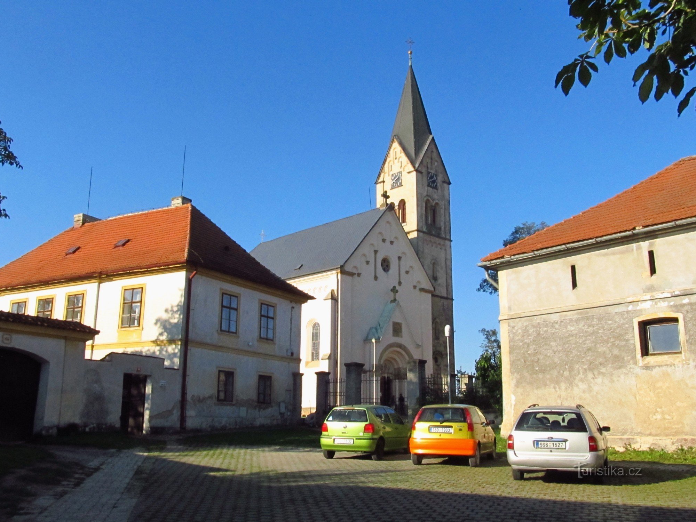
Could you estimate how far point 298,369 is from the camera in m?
29.5

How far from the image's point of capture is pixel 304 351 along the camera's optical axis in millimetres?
41980

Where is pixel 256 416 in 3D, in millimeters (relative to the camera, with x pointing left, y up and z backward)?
(3599, -6101, -26675)

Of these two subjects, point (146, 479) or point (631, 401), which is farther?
point (631, 401)

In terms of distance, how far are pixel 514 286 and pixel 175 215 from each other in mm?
15315

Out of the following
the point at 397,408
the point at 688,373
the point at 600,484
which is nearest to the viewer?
the point at 600,484

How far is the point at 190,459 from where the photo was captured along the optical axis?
1548cm

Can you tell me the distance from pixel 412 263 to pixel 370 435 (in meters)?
30.2

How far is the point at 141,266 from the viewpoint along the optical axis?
25.4 m

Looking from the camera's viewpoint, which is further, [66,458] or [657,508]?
[66,458]

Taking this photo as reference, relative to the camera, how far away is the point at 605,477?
1295 centimetres

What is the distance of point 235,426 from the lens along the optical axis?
25684 mm

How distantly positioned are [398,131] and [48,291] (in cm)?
3851

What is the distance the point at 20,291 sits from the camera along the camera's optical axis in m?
29.2

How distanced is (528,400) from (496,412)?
8580 millimetres

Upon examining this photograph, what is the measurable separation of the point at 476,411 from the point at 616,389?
4114mm

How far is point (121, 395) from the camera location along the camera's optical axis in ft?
67.8

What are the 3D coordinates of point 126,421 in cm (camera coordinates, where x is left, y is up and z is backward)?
(710, -514, -2174)

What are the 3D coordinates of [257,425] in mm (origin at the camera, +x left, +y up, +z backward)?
(3558, -6442, -26678)

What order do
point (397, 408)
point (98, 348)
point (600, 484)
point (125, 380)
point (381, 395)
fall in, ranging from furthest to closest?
point (381, 395), point (397, 408), point (98, 348), point (125, 380), point (600, 484)

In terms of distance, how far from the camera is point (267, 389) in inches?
1088

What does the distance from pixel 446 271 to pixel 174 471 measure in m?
43.5
